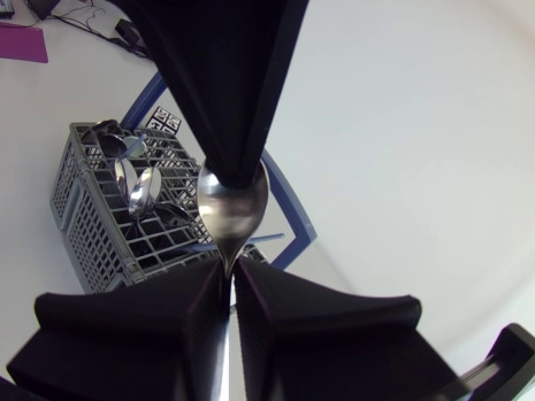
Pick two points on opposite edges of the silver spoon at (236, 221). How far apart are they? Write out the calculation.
Real size ≈ 2.2 cm
Edge pixels: (204, 223), (261, 220)
Apparent size = √((261 - 204)² + (223 - 220)²) = 57 px
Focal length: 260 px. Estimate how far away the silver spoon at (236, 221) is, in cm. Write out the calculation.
Depth = focal length × real size / apparent size = 260 × 2.2 / 57 = 10.0 cm
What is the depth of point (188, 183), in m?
0.283
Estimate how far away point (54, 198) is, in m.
0.256
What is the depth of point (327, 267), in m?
0.668
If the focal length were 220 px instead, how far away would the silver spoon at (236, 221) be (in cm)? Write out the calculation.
Depth = focal length × real size / apparent size = 220 × 2.2 / 57 = 8.5 cm
